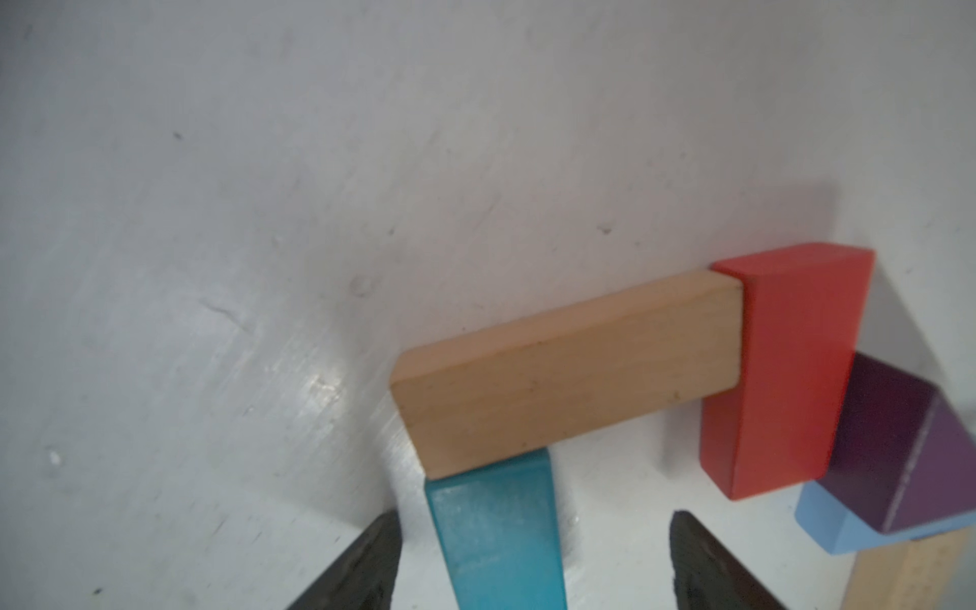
(1) For the plain tan wooden block seen at column 499, row 390 and the light blue rectangular block seen at column 839, row 530, which is farther from the camera?
Solution: The light blue rectangular block.
(2) Not the pixel distance, the real one: how far is the light blue rectangular block seen at column 839, row 530 from the teal block seen at column 493, row 505? Use inches.
Solution: ~4.6 inches.
(3) Calculate the distance from the red rectangular block seen at column 767, row 422 to the plain tan wooden block seen at column 499, row 390. Use inches.
Solution: ~2.7 inches.
